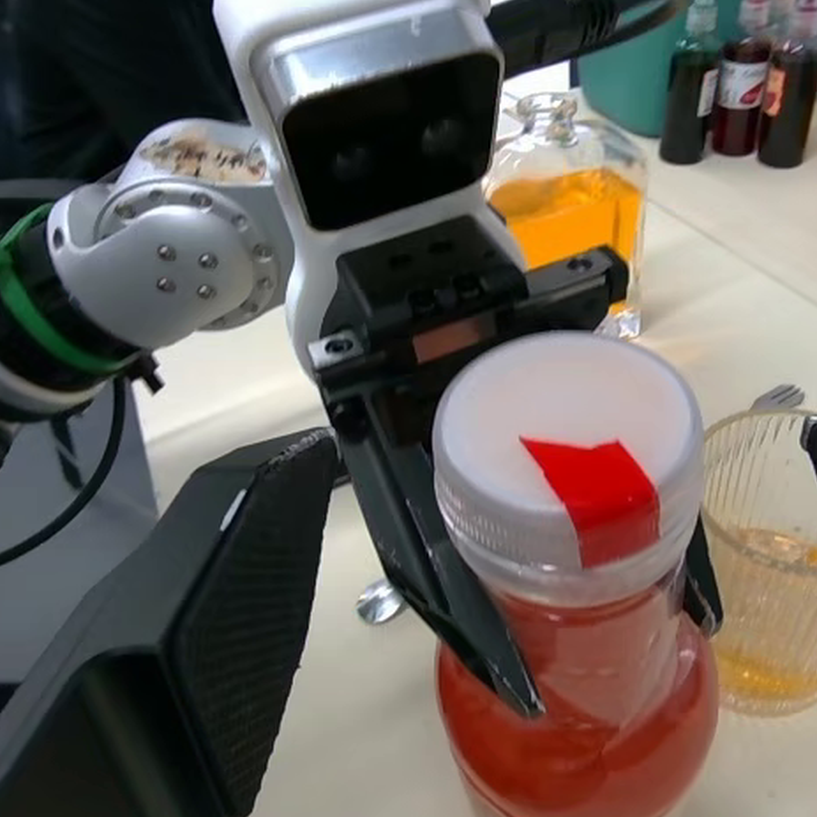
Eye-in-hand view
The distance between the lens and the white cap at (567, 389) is 9.7 cm.
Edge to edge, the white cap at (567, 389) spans 3.4 cm.
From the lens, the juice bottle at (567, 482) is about 8.4 cm away.
